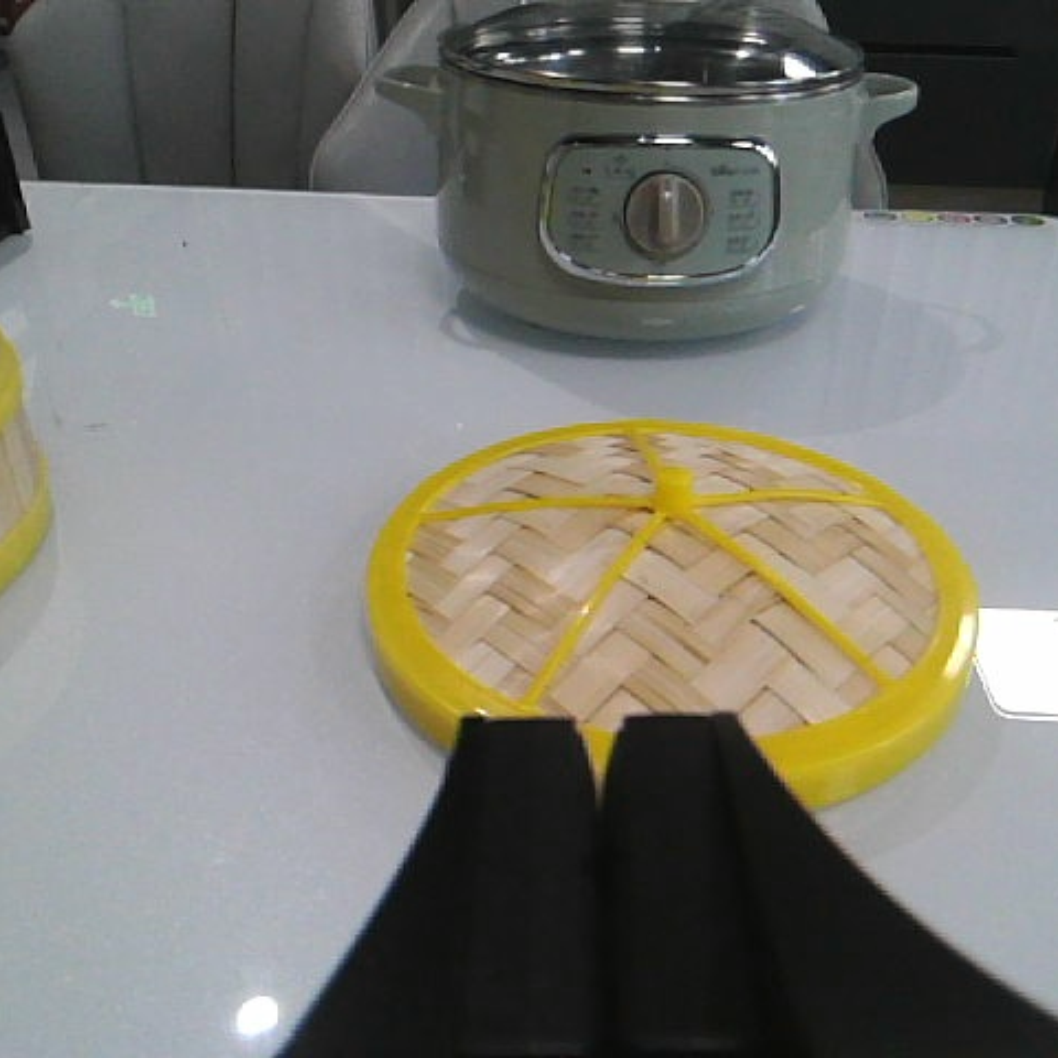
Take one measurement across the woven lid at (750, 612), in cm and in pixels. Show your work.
True size: about 21.1 cm
Edge pixels: (372, 551), (970, 649)
Apparent size = sqrt((970 - 372)^2 + (649 - 551)^2) = 606 px
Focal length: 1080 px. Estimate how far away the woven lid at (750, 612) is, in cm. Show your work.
Depth = focal length * true size / apparent size = 1080 * 21.1 / 606 = 37.6 cm
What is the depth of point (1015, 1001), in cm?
6.9
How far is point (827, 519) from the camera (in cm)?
40.7
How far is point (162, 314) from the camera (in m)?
0.636
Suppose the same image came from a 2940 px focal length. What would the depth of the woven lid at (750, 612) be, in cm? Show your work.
Depth = focal length * true size / apparent size = 2940 * 21.1 / 606 = 102.4 cm
